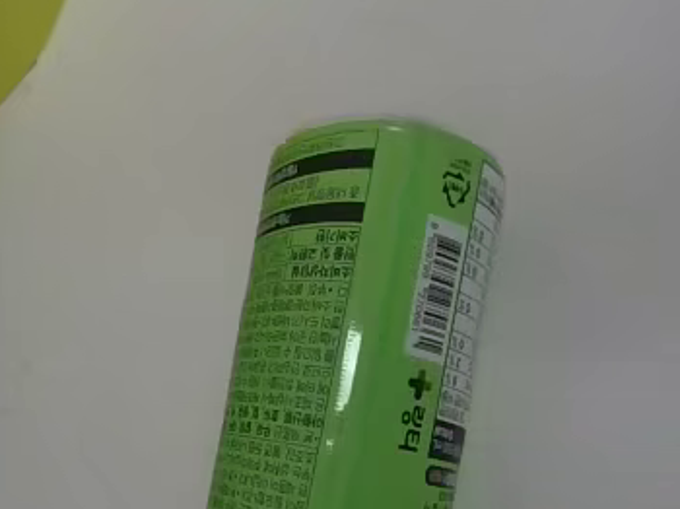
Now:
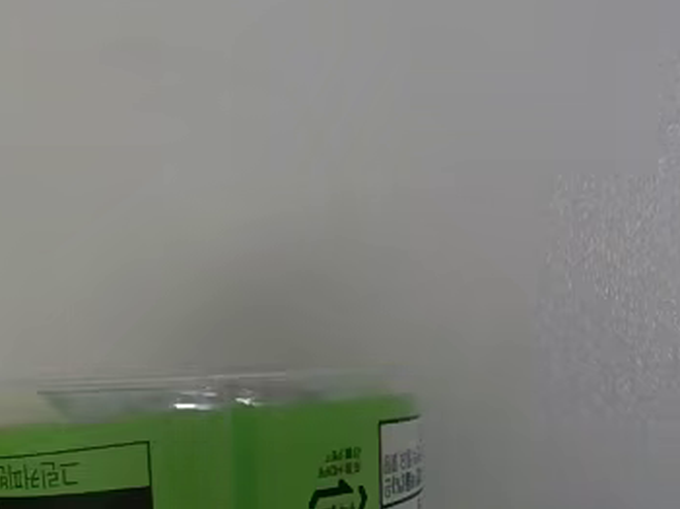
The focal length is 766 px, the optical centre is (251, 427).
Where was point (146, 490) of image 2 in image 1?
[372, 150]
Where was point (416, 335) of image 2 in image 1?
[514, 189]
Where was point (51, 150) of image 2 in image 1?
[321, 79]
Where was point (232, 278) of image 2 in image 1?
hidden
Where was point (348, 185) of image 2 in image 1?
[491, 106]
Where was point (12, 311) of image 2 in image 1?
hidden
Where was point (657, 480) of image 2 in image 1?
[640, 275]
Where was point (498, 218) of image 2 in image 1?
[572, 127]
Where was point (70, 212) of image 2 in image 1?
[324, 113]
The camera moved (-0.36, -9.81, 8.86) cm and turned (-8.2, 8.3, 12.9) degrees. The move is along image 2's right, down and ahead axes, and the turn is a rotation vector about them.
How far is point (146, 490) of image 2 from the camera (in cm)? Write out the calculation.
Match in image 1: (372, 150)
Lens distortion: small
Corrected for the turn = (372, 150) rotated by (8.2, -8.3, -12.9) degrees = (184, 12)
Disparity in y = 12 - 490 = -478 px
Pixels from centre = 12 - 427 = -415 px
Depth = (focal length * move down - pixels from centre * move ahead) / disparity = (766 * (-9.81) - (-415) * 8.86) / (-478) = (-7514.46 - (-3676.9)) / (-478) = -3837.56 / (-478) = 8.0 cm
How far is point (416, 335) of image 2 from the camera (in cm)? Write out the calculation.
Match in image 1: (514, 189)
Lens distortion: small
Corrected for the turn = (514, 189) rotated by (8.2, -8.3, -12.9) degrees = (335, 31)
Disparity in y = 31 - 335 = -304 px
Pixels from centre = 31 - 427 = -396 px
Depth = (focal length * move down - pixels from centre * move ahead) / disparity = (766 * (-9.81) - (-396) * 8.86) / (-304) = (-7514.46 - (-3508.56)) / (-304) = -4005.9 / (-304) = 13.2 cm
